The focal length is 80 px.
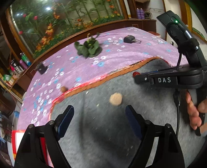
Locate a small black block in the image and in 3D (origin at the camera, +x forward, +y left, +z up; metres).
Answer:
[41,68], at (0.388, 0.354, 0.098)

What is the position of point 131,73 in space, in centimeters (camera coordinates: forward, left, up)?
(19.6, -8.3, 2.9)

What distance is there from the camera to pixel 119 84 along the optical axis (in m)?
0.19

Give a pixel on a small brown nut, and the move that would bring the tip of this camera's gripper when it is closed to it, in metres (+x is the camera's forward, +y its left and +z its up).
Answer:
(64, 89), offset (0.095, 0.106, 0.022)

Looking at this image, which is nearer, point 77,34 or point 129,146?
point 129,146

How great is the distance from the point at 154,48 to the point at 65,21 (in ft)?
4.11

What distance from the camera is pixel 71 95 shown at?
205mm

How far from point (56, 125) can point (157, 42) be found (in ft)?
1.45

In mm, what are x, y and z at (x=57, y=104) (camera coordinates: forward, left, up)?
(203, 122, -57)

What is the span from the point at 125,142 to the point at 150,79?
112 mm

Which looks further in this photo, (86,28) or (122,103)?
(86,28)

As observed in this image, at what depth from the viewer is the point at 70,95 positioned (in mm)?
205

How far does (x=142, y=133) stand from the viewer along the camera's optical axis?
5.6 cm

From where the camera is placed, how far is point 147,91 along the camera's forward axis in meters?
0.16

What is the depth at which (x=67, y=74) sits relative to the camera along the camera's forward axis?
294 mm

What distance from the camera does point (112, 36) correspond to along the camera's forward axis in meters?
0.41

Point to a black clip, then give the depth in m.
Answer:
(130, 39), 0.304 m

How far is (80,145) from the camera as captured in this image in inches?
4.85

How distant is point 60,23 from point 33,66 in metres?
0.87

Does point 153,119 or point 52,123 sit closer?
point 52,123

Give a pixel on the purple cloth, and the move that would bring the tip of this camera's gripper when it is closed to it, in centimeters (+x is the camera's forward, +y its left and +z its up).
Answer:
(77, 67), offset (17.1, 8.5, 10.3)
